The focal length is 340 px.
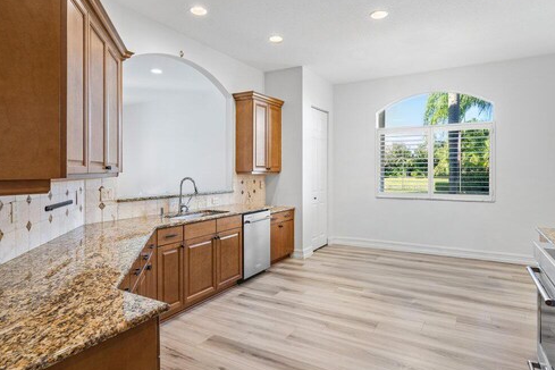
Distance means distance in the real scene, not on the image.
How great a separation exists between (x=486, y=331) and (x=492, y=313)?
0.44 meters

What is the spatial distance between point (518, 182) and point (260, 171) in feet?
12.3

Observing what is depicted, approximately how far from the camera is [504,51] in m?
4.47

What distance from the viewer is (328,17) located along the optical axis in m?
3.49

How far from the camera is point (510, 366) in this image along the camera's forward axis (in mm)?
2396

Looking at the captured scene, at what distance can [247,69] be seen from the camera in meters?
5.18

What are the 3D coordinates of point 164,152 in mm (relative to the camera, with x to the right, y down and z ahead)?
(-1879, -546, 5661)

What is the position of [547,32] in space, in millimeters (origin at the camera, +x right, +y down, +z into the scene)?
(3129, -1770, 3807)

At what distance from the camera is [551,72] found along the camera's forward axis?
4578 millimetres

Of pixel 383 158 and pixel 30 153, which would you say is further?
pixel 383 158

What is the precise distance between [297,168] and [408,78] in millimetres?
2436

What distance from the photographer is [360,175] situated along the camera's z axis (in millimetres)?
6064

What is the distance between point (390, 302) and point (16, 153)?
3.44 m

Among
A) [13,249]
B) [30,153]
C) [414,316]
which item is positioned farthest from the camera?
[414,316]

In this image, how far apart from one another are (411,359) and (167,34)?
153 inches

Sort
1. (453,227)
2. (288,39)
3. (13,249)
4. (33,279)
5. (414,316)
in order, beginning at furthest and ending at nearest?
(453,227) > (288,39) > (414,316) > (13,249) > (33,279)

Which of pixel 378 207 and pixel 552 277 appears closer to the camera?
pixel 552 277

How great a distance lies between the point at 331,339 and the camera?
2.79 meters

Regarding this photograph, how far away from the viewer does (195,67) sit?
13.9 ft

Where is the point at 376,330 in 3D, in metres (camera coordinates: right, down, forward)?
(0.85, 1.24, 2.94)

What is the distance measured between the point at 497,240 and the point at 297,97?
3.68 meters

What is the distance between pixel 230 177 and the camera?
190 inches

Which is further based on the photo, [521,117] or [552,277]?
[521,117]
